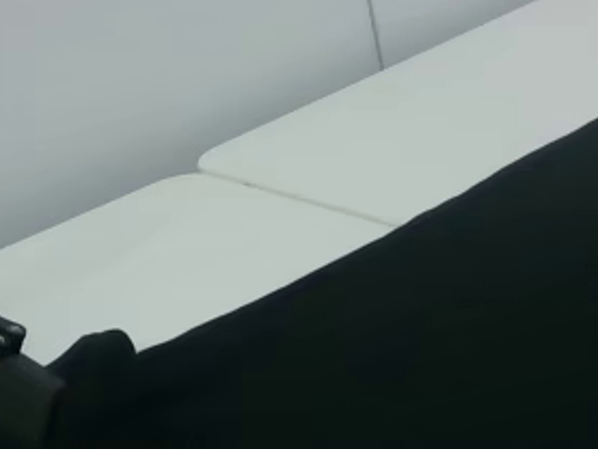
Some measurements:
**Question:** Tell me if pixel x=288, y=98 is nearer to the camera than 200 cm. (yes/no)
**Answer:** Yes

**Question:** Are the camera and pixel x=491, y=212 separated by more than 100 cm? (yes/no)
**Answer:** No

**Question:** How much distance separates the camera from pixel x=499, y=398? Roughly is fine. Reply in plain English.
**Answer:** Relative to the camera, pixel x=499, y=398 sits at a depth of 51 cm.

**Question:** I need to know which is nearer the camera, pixel x=426, y=255 or pixel x=33, y=210. Reply in plain English.
**Answer:** In the depth comparison of pixel x=426, y=255 and pixel x=33, y=210, the closer one is pixel x=426, y=255.

